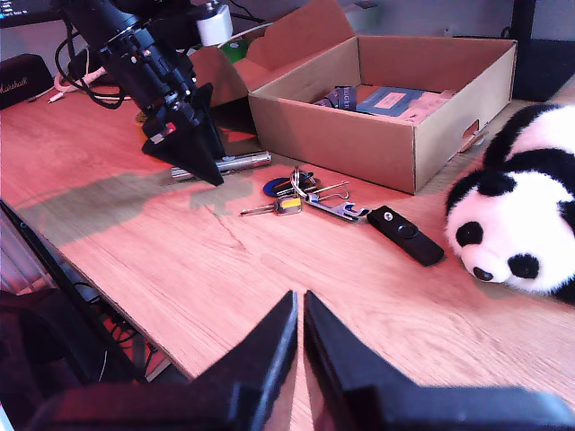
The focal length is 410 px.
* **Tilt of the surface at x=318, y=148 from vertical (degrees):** 1°
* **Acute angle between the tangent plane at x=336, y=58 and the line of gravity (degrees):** 1°
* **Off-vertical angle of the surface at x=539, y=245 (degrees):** 25°
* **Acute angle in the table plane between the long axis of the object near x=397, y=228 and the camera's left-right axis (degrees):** 61°
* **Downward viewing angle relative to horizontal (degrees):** 37°
